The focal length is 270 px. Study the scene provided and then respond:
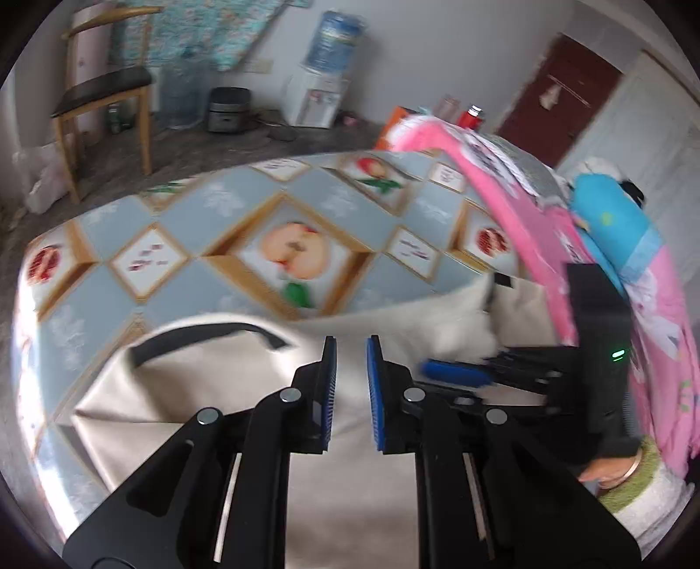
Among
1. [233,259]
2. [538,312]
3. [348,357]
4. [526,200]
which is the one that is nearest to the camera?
[348,357]

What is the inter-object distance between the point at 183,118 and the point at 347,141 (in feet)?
3.246

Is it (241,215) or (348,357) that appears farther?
(241,215)

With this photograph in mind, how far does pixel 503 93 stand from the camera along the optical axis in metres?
1.916

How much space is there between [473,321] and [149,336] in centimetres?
28.0

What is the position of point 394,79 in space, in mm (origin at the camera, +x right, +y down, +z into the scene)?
(310, -1435, 1536)

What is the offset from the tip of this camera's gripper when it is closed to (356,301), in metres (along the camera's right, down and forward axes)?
(0.005, -0.013, 0.123)

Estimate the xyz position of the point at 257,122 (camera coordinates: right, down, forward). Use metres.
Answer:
(-0.538, -0.885, 1.279)

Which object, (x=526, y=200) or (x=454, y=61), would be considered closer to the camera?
(x=526, y=200)

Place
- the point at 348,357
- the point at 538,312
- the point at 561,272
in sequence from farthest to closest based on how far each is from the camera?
1. the point at 561,272
2. the point at 538,312
3. the point at 348,357

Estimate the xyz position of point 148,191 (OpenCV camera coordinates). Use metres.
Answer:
(-0.232, -0.099, 0.230)

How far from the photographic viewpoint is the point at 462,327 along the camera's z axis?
23.7 centimetres

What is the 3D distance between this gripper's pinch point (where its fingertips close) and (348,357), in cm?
5.3

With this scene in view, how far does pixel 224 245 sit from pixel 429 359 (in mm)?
210

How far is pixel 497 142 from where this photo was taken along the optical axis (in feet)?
2.136

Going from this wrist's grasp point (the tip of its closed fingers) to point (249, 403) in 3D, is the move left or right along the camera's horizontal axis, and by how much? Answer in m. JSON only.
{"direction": "left", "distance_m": 0.072}

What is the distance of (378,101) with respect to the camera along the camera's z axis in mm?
1675

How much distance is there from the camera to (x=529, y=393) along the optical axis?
230 mm

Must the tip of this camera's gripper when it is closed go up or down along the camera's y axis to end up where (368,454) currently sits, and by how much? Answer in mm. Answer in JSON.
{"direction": "down", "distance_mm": 97}

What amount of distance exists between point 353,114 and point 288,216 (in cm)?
182.8

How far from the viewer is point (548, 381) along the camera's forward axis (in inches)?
5.69

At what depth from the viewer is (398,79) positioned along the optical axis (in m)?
1.541

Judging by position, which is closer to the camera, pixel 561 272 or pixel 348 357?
pixel 348 357

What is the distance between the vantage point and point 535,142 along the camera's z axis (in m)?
2.032

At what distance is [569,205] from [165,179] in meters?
1.645

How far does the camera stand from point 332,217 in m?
0.306

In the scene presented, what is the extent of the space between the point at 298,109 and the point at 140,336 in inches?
61.23
